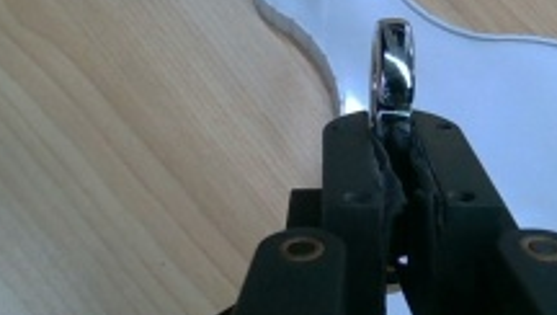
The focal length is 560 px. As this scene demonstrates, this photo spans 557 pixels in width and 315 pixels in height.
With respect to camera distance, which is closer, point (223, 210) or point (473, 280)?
point (473, 280)

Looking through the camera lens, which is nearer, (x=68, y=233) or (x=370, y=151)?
(x=370, y=151)

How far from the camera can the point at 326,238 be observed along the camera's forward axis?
7.6 cm

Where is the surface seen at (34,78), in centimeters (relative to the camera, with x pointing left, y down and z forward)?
(10.3, -3.4, 24.9)

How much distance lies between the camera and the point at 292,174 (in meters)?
0.236

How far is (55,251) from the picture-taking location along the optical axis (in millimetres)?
235

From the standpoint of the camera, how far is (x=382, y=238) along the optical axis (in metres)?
0.081

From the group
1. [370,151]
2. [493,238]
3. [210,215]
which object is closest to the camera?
[493,238]

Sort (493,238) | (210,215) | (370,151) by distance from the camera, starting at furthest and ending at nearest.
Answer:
1. (210,215)
2. (370,151)
3. (493,238)

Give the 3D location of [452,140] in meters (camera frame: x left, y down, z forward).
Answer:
(-0.031, -0.003, 0.098)

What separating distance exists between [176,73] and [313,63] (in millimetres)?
59

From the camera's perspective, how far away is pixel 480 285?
78 millimetres

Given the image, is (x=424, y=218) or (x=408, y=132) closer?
(x=424, y=218)

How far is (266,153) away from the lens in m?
0.238

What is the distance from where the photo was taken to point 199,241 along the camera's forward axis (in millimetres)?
233

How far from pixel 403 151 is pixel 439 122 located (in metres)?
0.012

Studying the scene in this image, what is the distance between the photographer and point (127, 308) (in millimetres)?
229

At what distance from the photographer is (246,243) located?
0.760 ft

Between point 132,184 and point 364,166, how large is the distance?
165 mm

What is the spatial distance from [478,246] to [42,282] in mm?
199

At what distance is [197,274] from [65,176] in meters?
0.068

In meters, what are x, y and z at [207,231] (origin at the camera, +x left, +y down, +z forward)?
(0.028, 0.030, 0.233)
